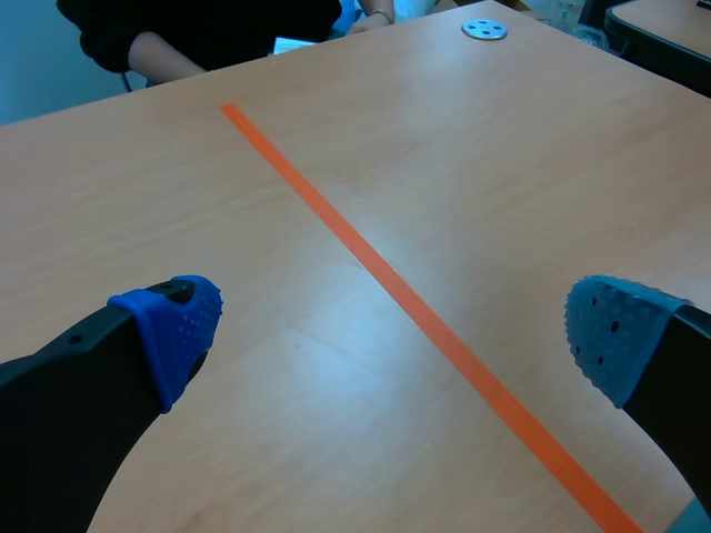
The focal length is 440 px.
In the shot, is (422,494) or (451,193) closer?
(422,494)

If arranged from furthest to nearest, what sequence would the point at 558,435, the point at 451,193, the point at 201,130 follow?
the point at 201,130, the point at 451,193, the point at 558,435

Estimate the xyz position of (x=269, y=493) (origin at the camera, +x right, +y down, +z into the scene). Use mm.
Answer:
(-56, 137, 271)

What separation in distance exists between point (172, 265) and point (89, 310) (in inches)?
2.85

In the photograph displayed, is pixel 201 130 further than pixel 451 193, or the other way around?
pixel 201 130

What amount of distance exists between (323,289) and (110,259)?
19.1cm

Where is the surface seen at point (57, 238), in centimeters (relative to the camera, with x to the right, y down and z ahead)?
(-27.5, -3.4, 39.4)

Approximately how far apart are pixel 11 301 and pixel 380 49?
558mm

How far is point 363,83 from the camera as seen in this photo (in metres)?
0.58

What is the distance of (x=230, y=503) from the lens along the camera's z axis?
0.27 m

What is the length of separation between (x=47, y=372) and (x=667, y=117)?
71.9 centimetres

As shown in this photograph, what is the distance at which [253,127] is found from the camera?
51.1 centimetres

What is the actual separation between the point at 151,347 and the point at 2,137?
55.5 cm

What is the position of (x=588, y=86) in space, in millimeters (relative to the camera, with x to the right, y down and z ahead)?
(321, -266, 608)

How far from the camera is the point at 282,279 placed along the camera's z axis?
0.37 m

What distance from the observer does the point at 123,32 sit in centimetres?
74.7

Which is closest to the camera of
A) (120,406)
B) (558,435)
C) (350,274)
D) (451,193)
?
(120,406)

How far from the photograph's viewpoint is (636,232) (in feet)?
1.43

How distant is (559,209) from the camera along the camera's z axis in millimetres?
449

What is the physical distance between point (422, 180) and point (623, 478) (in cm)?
31.5

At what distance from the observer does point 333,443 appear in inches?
11.48

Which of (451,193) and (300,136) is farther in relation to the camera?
(300,136)

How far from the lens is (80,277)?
368mm
